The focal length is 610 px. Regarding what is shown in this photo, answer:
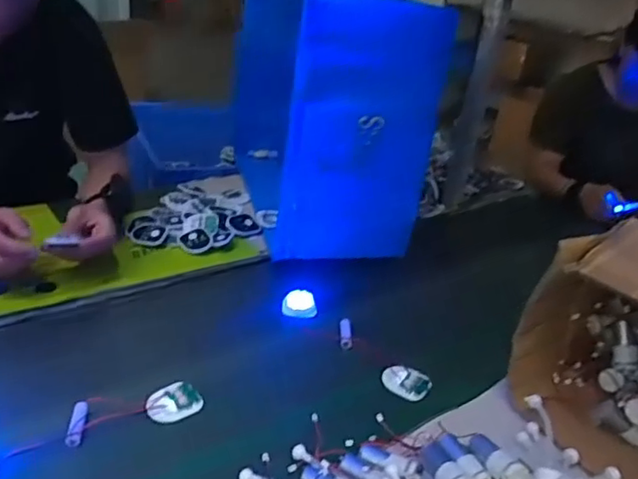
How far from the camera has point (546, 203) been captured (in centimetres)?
158.6

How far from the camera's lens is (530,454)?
26.31 inches

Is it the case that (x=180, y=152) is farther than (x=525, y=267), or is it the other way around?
(x=180, y=152)

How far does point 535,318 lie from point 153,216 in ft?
2.142

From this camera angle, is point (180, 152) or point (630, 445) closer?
point (630, 445)

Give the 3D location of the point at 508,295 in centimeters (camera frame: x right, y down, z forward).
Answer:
(39.4, 11.5, 126.5)

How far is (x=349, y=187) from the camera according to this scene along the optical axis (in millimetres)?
946

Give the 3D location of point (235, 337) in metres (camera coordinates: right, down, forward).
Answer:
(-0.114, 0.133, 0.821)

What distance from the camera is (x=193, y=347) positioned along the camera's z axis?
31.71 inches

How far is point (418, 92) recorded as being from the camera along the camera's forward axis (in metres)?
0.879

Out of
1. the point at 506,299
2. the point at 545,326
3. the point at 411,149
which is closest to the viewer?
the point at 545,326

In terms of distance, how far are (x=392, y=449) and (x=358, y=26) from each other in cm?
53.8

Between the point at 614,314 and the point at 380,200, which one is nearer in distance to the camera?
the point at 614,314

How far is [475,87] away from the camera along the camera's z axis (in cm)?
115.0

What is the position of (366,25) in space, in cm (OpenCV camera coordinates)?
(6.4, -28.8, 81.8)

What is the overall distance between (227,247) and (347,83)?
0.326m

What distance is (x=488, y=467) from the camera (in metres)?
0.581

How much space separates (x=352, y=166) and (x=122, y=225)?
39.5 cm

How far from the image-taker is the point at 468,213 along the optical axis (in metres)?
1.331

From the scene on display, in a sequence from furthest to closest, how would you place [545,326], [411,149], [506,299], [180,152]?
[180,152]
[506,299]
[411,149]
[545,326]

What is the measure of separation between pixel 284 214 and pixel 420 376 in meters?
0.336

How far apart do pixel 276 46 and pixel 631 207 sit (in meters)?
0.846

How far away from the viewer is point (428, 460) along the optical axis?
60.1 cm
